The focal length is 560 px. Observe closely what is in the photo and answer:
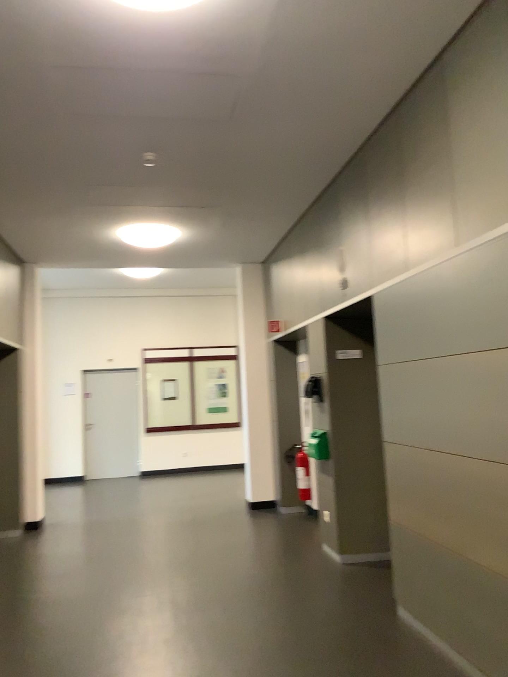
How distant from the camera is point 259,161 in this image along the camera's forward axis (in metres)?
4.04

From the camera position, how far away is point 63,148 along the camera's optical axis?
3.68 m

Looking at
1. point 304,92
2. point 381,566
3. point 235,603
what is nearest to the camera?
point 304,92

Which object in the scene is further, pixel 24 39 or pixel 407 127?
pixel 407 127

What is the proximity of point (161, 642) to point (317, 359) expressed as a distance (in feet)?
8.21

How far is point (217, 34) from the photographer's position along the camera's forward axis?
2.63 meters

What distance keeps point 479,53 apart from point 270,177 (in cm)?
202

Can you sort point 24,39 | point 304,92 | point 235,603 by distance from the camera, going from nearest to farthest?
point 24,39 < point 304,92 < point 235,603

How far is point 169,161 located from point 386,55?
5.52 ft

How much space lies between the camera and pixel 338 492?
4770 mm

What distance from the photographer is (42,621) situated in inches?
145

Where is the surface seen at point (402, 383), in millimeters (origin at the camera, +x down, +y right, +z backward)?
(281, 882, -3385)

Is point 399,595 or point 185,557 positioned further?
point 185,557

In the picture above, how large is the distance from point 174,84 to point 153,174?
1.22 m

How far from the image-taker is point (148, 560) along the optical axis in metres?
4.81

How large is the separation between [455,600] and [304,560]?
77.3 inches

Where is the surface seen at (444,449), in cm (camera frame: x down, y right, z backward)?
(58, 97, -290)

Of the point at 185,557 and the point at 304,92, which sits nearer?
the point at 304,92

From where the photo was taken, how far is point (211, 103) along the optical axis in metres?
3.22

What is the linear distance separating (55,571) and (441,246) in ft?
13.0

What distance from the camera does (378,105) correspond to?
3.36 meters

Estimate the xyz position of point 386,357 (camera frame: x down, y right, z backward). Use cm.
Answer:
(13, 84, -362)

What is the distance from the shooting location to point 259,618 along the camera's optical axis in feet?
11.7
